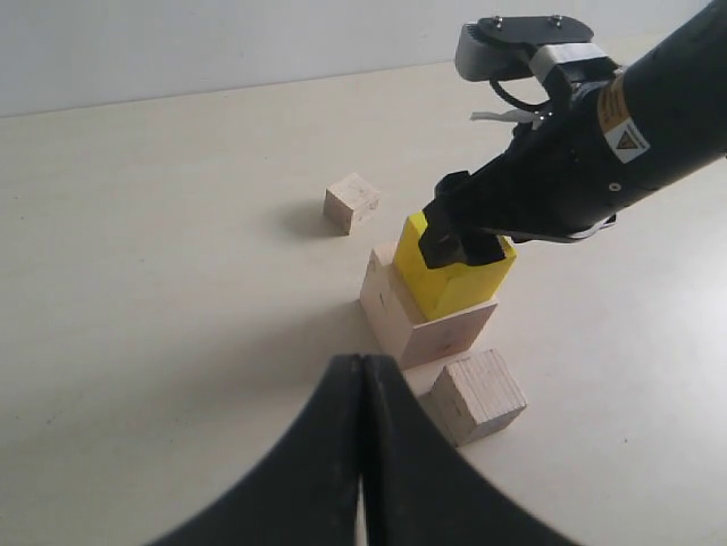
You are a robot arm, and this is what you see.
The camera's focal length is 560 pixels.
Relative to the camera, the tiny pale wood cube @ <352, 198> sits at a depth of 55.2 cm.
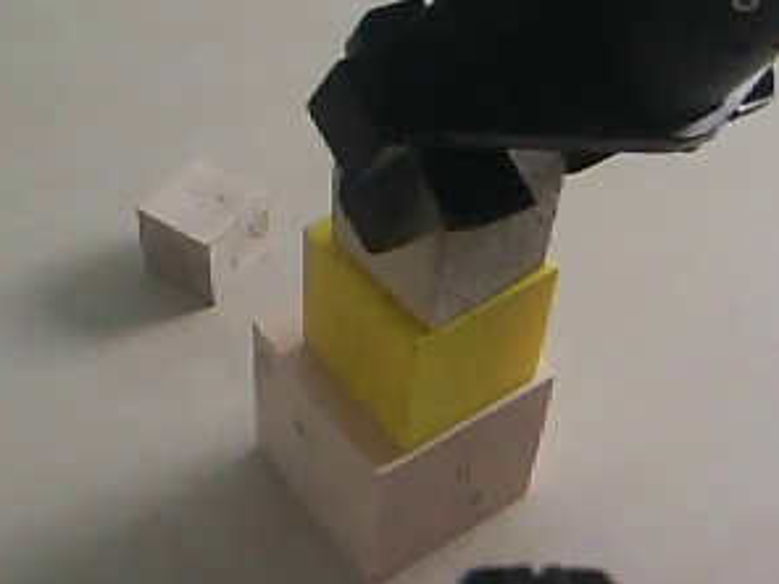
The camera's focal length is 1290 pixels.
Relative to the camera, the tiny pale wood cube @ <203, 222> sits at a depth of 55.0 cm.
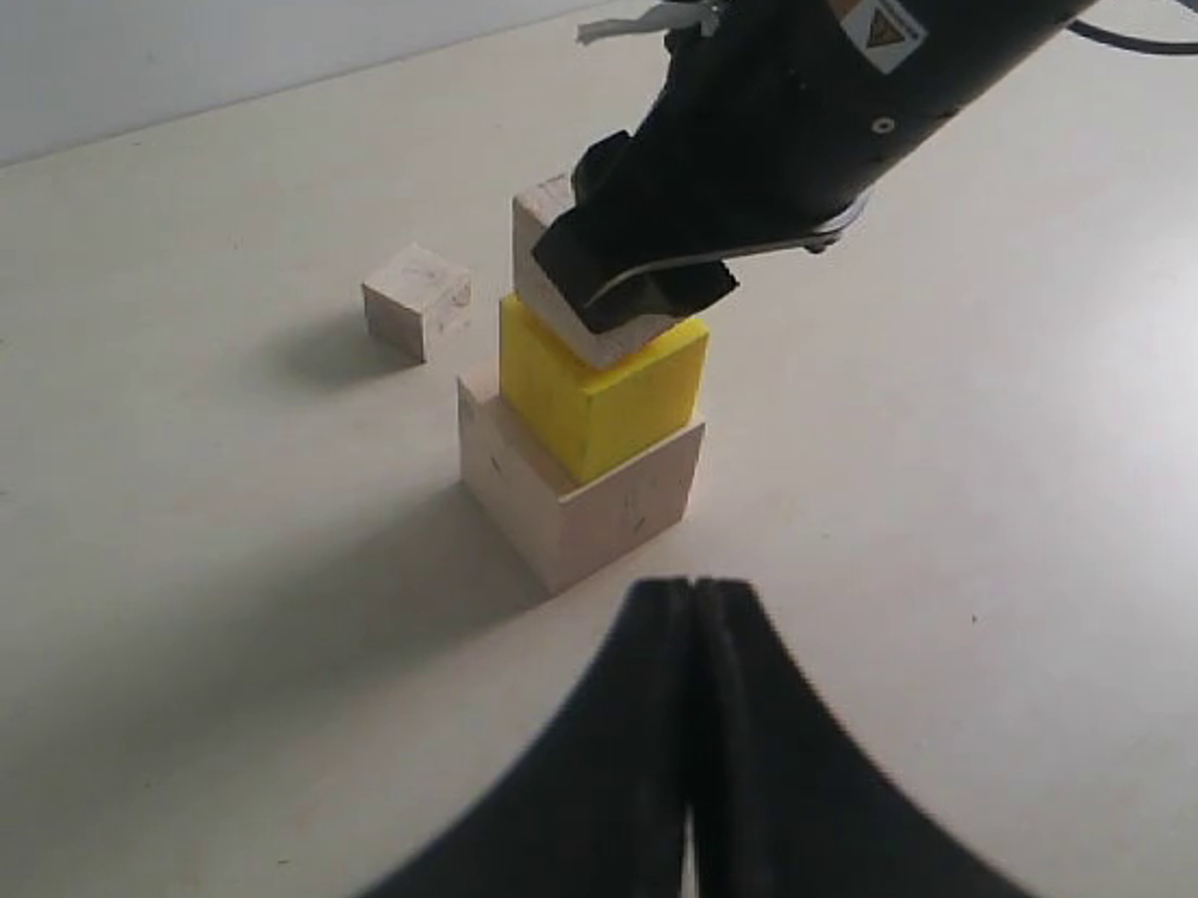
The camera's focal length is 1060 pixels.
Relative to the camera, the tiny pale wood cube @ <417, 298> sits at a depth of 54.9 cm.
